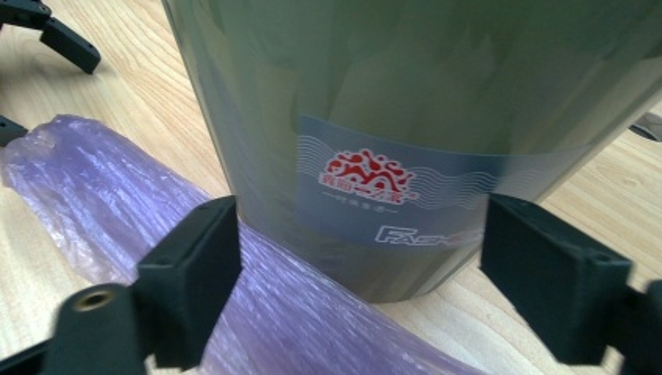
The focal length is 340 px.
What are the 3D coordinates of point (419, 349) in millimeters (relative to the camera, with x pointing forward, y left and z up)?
(166, -44, -79)

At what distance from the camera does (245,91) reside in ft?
0.314

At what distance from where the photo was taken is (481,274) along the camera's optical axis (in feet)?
0.646

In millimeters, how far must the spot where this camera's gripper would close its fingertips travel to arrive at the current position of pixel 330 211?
12

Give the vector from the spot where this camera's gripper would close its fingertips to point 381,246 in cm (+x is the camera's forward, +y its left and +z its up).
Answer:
(1.6, -1.1, -1.6)

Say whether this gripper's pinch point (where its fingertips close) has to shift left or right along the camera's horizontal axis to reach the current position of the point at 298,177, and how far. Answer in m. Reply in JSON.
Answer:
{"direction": "left", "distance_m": 0.019}

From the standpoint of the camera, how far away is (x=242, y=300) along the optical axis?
0.568 ft

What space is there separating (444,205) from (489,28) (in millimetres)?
55

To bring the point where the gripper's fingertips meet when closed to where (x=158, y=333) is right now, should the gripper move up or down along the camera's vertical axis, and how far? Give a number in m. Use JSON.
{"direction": "down", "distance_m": 0.022}

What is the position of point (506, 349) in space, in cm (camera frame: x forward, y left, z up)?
(17.1, -8.9, -8.2)

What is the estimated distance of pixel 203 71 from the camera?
10.3 cm

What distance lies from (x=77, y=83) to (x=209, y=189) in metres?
0.169

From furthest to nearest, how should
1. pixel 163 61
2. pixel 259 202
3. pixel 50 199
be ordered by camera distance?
pixel 163 61, pixel 50 199, pixel 259 202

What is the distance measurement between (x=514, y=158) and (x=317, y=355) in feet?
0.406

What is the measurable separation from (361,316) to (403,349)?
0.025 metres

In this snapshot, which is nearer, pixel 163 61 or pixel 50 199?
pixel 50 199

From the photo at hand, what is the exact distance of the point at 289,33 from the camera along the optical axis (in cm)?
7.6

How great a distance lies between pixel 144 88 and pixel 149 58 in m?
0.048

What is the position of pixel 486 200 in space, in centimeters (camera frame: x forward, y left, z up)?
(9.2, -4.2, -0.4)

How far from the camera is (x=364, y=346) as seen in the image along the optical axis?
165 millimetres

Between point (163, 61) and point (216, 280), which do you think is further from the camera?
point (163, 61)

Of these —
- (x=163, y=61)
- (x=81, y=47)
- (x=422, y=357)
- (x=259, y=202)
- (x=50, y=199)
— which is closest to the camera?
(x=259, y=202)

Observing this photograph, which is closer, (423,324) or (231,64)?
(231,64)

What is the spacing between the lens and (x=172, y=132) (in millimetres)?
248

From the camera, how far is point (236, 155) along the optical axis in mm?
126

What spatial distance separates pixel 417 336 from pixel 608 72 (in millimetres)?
141

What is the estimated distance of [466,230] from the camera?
0.350 feet
